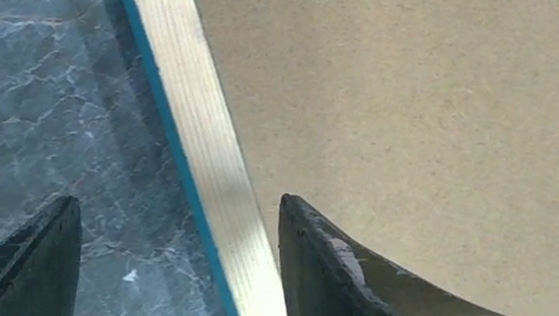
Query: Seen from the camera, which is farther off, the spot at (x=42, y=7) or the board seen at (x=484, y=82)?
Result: the board seen at (x=484, y=82)
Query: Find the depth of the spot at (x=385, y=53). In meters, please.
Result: roughly 0.178 meters
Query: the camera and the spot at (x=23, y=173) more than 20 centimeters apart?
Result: no
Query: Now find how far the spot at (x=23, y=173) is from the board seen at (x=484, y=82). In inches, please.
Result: roughly 5.5 inches
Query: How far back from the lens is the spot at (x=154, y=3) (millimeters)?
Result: roughly 142 millimeters
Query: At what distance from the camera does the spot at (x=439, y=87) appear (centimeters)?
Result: roughly 18.6 centimeters
